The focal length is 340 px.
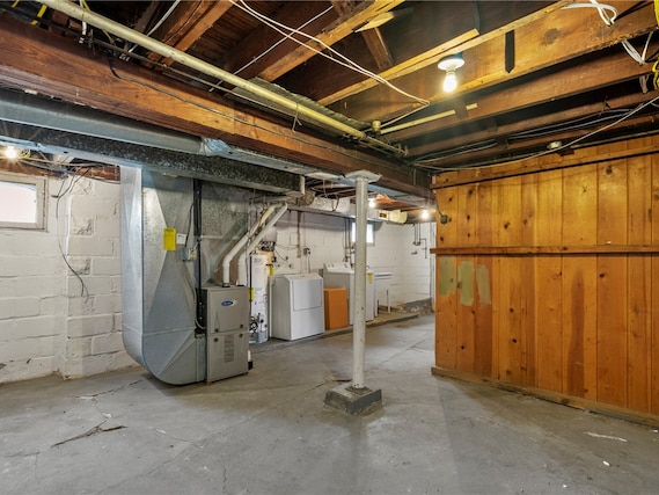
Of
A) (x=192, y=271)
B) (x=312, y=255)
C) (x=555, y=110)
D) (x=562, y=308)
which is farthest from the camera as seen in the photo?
(x=312, y=255)

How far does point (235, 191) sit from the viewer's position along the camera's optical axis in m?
3.61

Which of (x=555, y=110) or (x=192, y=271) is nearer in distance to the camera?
(x=555, y=110)

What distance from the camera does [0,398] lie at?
2.83m

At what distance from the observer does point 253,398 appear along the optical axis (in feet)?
9.44

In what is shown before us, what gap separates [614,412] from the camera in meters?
2.49

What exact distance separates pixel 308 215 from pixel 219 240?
8.01ft

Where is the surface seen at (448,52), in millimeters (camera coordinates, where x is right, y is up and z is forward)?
(545, 888, 1563)

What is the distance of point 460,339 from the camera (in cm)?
332

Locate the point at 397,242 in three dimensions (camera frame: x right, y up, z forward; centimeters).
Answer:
(154, 11, 771)

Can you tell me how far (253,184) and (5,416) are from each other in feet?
8.25

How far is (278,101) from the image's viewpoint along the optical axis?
6.18 feet

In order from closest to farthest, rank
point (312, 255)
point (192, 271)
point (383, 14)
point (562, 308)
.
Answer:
point (383, 14) < point (562, 308) < point (192, 271) < point (312, 255)

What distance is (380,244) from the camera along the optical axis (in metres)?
7.30

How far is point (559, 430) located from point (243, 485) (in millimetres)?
2075

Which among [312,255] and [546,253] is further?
[312,255]

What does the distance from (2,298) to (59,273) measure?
0.45m

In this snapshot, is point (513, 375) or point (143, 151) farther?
point (513, 375)

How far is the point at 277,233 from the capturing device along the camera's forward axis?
5.27 metres

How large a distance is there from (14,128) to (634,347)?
165 inches

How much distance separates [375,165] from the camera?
2918 millimetres

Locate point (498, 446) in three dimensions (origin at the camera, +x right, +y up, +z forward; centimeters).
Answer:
(105, -123, 212)

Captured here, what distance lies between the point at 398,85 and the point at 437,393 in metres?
2.46
